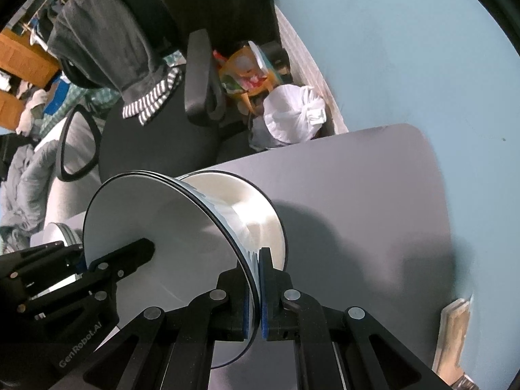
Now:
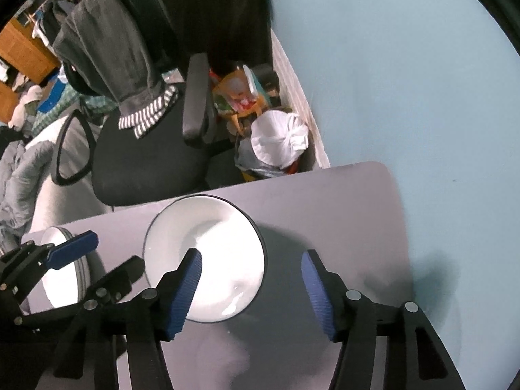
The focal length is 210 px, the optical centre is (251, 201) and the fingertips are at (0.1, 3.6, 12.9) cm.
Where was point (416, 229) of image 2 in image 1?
[457, 195]
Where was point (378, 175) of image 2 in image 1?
[409, 137]
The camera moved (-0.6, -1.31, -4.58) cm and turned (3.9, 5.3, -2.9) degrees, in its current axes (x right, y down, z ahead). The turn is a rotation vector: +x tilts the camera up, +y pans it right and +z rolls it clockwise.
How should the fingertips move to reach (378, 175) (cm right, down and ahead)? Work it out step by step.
Match in image 1: (409, 137)
Lens distortion: too large to triangulate
Depth ≈ 25.8 cm
Right of the camera ≈ 18.1 cm
Down from the camera ≈ -3.7 cm
From the fingertips = (right, down, depth) - fingertips = (18.1, -3.7, 25.8) - (0.1, 3.6, 12.9) = (18.0, -7.3, 12.9) cm
Would closing now pinch that exact spot? no
